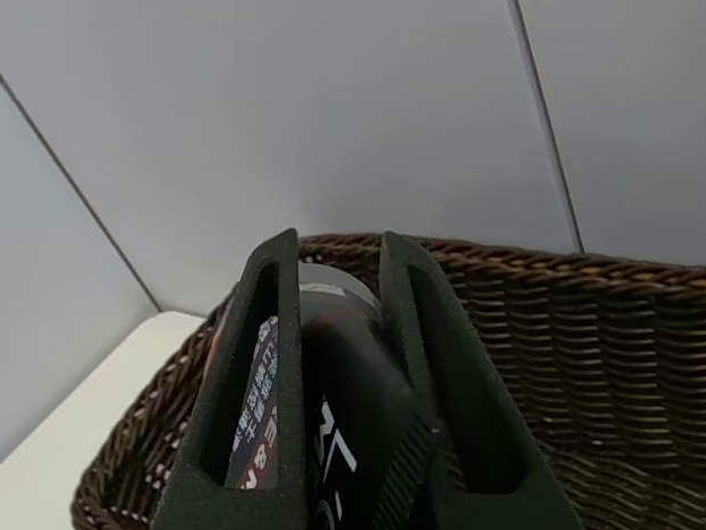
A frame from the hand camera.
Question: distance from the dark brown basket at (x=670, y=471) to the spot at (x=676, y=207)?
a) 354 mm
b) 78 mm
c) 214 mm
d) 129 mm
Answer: d) 129 mm

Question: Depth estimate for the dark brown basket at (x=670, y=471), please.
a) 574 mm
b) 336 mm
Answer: b) 336 mm

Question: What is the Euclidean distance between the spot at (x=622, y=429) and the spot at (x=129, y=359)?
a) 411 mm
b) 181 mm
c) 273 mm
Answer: a) 411 mm

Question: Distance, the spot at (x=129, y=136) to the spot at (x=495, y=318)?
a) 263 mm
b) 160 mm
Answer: a) 263 mm

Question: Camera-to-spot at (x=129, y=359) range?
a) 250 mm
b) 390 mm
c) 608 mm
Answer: c) 608 mm

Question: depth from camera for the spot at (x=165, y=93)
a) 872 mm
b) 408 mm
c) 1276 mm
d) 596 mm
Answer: b) 408 mm

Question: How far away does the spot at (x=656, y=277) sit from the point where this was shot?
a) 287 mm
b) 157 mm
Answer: a) 287 mm

